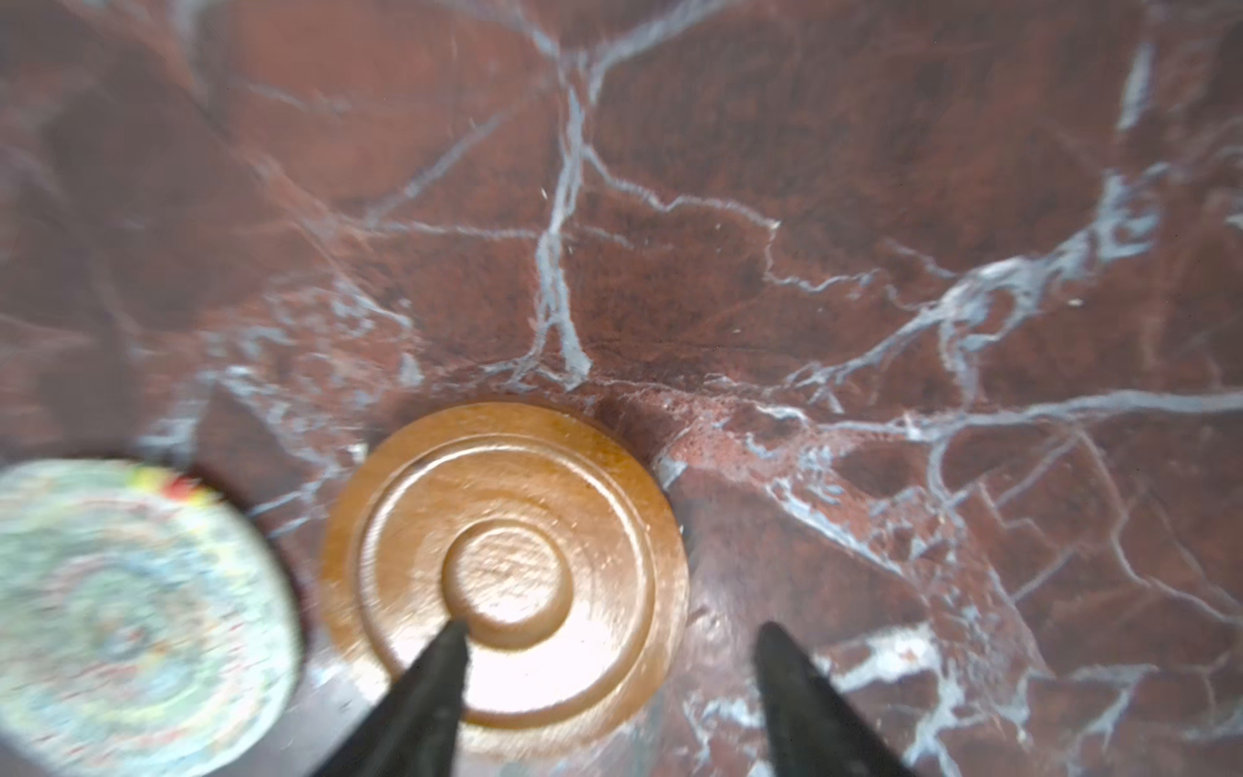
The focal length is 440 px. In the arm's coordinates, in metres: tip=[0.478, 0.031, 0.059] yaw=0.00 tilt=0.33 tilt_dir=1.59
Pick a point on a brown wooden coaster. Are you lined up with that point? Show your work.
Brown wooden coaster: at (502, 522)
Spot straight below the gripper: (600, 554)
Offset right in the picture ≈ -0.029 m
Offset up in the picture ≈ 0.008 m
Picture right, in the arm's axes = (cos(yaw), sin(yaw)) = (cos(0.00), sin(0.00)) = (1.000, 0.000)
Picture up, in the arm's axes = (-sin(yaw), cos(yaw)) = (0.000, 1.000)
Move = offset right * picture right + offset up * picture up = -0.029 * (1.000, 0.000) + 0.008 * (0.000, 1.000) = (-0.029, 0.008) m
Target = tip + move = (0.478, 0.031) + (-0.029, 0.008) = (0.449, 0.039) m
Length of the move = sqrt((-0.029)^2 + 0.008^2) = 0.030 m
Lined up (within 0.02 m)? 0.030 >= 0.02, so no
